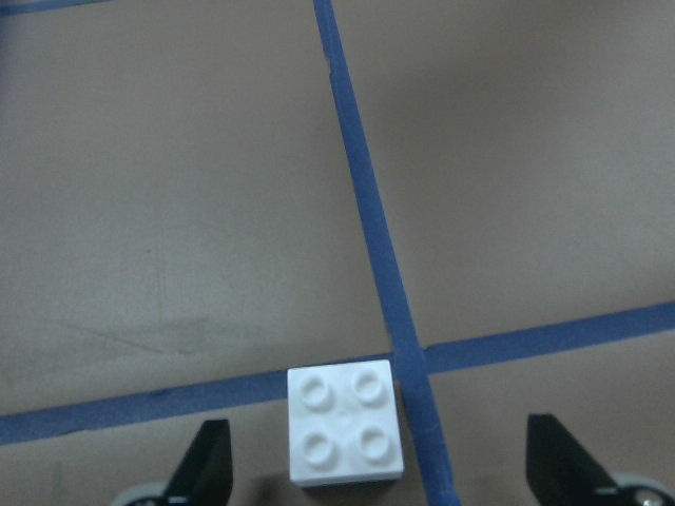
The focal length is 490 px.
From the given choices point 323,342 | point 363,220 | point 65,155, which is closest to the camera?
point 323,342

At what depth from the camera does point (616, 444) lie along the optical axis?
0.156m

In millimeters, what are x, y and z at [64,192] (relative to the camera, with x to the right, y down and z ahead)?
(-122, -28, 218)

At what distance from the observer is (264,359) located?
17.6 cm

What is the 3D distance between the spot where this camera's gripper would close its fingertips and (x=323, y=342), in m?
0.036

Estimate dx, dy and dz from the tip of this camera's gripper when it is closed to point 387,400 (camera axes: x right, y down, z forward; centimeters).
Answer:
(0.2, -1.4, -1.5)

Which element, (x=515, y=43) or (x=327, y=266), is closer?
(x=327, y=266)

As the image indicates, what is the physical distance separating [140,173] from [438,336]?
0.148m

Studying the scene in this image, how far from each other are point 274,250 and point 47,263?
93 mm

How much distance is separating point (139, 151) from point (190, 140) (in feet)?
0.078

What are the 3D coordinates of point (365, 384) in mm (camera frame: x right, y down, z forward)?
(8, 39, 148)

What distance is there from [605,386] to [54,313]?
0.665 feet

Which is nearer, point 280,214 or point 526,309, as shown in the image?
point 526,309

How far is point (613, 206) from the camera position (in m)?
0.201

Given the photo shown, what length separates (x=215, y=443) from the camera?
13.1 centimetres

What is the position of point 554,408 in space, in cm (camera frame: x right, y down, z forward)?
(7.2, 5.1, 16.3)

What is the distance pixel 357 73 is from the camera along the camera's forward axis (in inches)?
9.72

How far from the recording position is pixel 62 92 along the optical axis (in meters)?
0.250

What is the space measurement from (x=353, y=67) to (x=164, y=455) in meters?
0.195

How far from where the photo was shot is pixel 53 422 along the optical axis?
6.61 inches

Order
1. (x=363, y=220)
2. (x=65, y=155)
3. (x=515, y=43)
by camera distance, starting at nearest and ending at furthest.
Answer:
(x=363, y=220) → (x=65, y=155) → (x=515, y=43)

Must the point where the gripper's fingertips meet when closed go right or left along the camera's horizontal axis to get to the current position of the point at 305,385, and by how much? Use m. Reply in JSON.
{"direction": "left", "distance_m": 0.022}

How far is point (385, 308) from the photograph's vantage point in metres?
0.183

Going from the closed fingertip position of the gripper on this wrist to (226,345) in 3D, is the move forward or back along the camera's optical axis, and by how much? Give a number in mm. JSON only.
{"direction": "forward", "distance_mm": 19}

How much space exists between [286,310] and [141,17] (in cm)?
20.4

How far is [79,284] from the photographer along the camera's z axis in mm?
194
